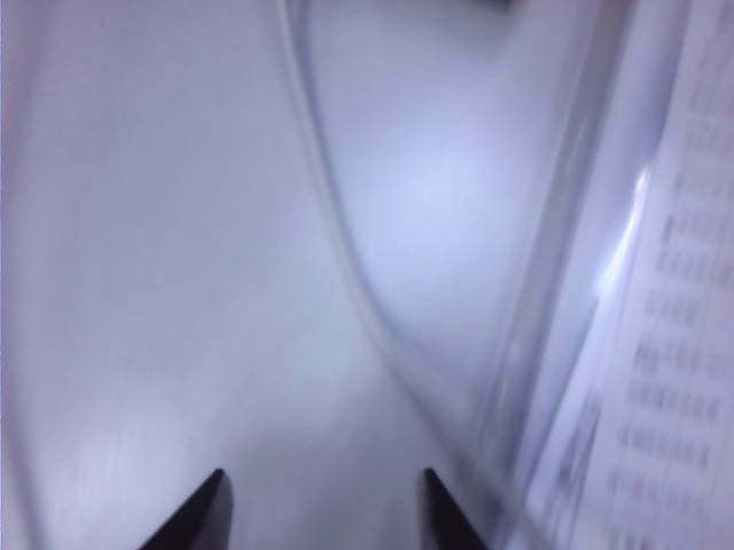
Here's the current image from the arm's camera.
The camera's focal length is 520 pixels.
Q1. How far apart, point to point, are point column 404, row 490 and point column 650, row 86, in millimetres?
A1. ~127 millimetres

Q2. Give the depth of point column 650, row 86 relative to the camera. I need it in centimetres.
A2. ~14.0 centimetres

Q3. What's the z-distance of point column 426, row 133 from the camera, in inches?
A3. ~5.9 inches

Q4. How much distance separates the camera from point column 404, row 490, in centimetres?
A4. ~13.9 centimetres

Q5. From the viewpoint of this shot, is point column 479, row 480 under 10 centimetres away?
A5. no

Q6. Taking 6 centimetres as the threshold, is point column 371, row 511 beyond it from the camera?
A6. yes

